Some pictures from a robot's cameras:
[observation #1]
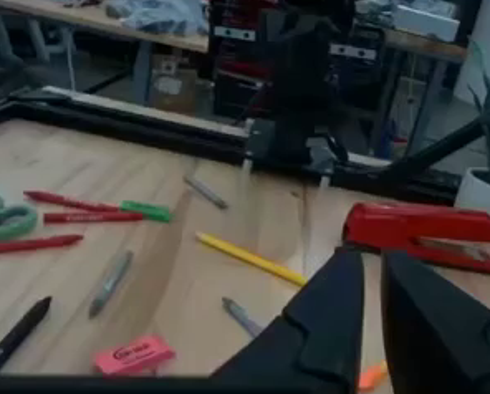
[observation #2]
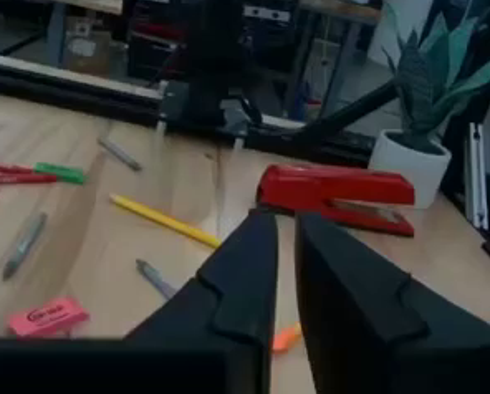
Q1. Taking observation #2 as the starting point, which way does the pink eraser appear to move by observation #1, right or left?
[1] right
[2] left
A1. [1]

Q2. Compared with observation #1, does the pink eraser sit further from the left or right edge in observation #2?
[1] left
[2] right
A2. [2]

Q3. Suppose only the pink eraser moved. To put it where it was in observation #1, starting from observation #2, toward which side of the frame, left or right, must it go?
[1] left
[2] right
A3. [2]

